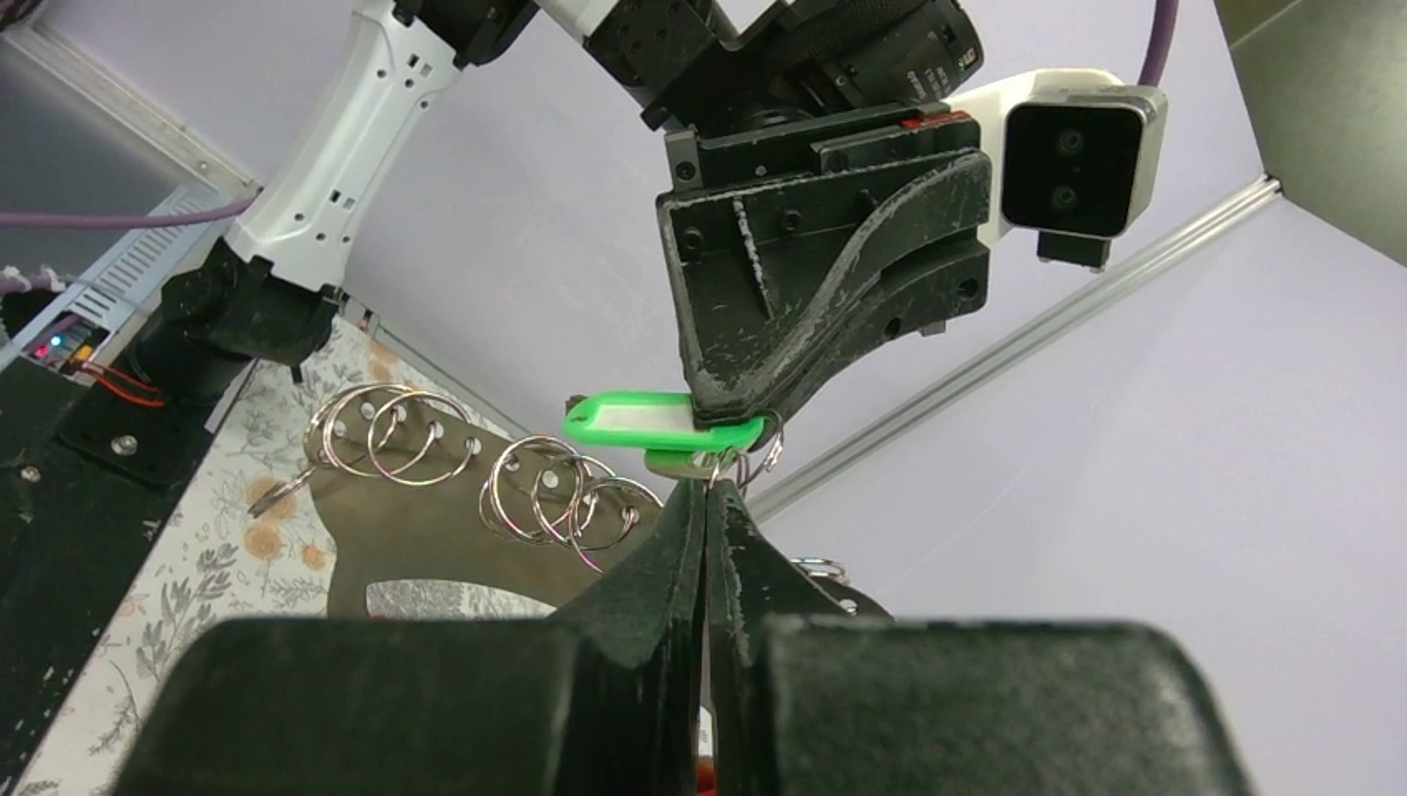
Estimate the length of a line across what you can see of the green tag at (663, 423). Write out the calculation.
Actual size ≈ 1.4 cm
Endpoints: (662, 450), (665, 394)
Apparent size = √((665 - 662)² + (450 - 394)²) = 56 px
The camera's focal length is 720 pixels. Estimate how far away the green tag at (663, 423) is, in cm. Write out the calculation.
Depth = focal length × actual size / apparent size = 720 × 1.4 / 56 = 18.0 cm
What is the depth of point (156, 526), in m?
0.473
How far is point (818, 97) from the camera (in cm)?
28.3
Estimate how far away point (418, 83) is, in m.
0.473
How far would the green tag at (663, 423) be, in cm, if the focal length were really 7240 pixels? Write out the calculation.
Depth = focal length × actual size / apparent size = 7240 × 1.4 / 56 = 181.0 cm
